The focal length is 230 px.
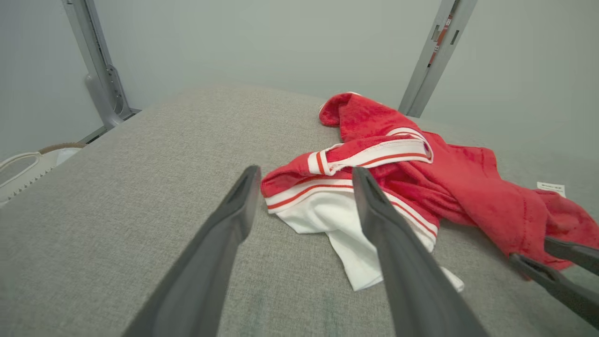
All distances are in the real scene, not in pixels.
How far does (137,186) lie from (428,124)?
434mm

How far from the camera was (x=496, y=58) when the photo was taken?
583mm

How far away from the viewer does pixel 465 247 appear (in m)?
0.201

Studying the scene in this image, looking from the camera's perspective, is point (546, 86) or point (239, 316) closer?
point (239, 316)

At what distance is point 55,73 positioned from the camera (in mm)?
559

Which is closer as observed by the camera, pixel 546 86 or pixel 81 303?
pixel 81 303

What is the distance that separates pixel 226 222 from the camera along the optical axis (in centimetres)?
7.3

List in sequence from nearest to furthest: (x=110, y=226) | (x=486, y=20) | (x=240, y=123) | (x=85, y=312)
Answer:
(x=85, y=312), (x=110, y=226), (x=240, y=123), (x=486, y=20)

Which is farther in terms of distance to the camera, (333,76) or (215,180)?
(333,76)

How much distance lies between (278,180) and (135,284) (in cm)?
12.6

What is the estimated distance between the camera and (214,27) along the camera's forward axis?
0.648 m

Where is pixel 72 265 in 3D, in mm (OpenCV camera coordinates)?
(-168, 77, 158)

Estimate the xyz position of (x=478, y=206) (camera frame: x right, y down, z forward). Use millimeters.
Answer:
(153, 39, 191)

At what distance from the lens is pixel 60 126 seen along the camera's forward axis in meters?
0.594

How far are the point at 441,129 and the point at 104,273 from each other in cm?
46.8

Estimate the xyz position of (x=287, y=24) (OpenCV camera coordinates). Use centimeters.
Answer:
(-3.4, -37.4, 61.6)

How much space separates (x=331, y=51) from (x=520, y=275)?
2.030 feet

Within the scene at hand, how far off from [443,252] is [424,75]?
23.48 inches

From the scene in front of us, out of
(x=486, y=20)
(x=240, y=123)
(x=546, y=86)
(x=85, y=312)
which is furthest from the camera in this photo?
(x=546, y=86)

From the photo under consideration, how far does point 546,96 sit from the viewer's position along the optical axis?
61.1cm

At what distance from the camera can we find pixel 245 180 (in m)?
0.092

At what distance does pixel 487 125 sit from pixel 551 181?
48.1 cm

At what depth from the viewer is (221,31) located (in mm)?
653
